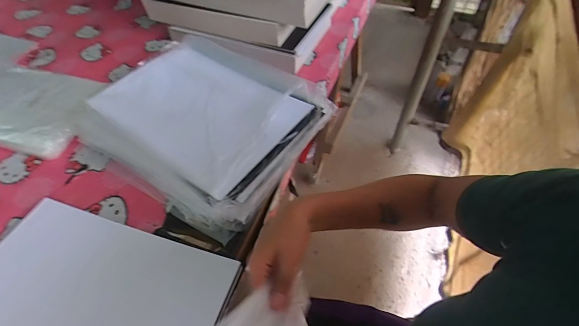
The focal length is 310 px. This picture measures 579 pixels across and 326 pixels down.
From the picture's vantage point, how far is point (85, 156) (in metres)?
0.62

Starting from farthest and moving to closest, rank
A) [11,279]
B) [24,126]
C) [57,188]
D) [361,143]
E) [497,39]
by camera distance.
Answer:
[497,39] > [361,143] > [24,126] > [57,188] > [11,279]

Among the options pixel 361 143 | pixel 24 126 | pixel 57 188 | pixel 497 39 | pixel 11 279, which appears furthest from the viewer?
pixel 497 39

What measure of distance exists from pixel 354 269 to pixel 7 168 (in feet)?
4.02

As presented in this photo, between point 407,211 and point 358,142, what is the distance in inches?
59.98

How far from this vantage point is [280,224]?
36.0 cm

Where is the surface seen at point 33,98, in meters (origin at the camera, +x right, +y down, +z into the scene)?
(-0.561, -0.141, 0.680)

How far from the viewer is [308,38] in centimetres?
104.0

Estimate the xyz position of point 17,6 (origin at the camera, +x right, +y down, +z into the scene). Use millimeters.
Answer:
(-918, -527, 1046)

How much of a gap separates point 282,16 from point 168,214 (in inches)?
18.97

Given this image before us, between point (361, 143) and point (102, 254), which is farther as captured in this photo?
point (361, 143)

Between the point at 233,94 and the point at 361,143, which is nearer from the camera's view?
the point at 233,94

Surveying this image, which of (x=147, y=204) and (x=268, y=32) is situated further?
(x=268, y=32)

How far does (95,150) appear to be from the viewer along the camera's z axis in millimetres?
608

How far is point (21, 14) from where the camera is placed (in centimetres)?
101.7

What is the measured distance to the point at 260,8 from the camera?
2.281 feet

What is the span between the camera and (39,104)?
67.1 centimetres

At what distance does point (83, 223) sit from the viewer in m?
0.53

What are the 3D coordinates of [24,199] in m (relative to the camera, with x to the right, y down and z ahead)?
(-0.486, 0.066, 0.567)

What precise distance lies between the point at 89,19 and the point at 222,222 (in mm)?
907

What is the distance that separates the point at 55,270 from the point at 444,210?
59.5 cm

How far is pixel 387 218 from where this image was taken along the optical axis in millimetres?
430

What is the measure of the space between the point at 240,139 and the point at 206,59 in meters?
0.26
